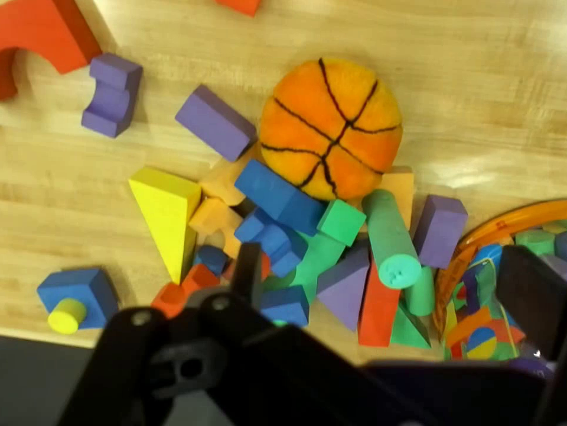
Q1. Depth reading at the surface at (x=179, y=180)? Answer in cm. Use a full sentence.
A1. Judging by eye, the surface at (x=179, y=180) is 52.3 cm from the camera.

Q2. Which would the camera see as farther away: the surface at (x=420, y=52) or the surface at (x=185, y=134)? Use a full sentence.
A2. For the surface at (x=420, y=52) versus the surface at (x=185, y=134), the deeper object is the surface at (x=185, y=134).

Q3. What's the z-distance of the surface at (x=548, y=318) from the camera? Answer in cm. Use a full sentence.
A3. Relative to the camera, the surface at (x=548, y=318) sits at a depth of 12.5 cm.

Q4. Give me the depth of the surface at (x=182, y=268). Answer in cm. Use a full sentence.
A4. The depth of the surface at (x=182, y=268) is 55.8 cm.

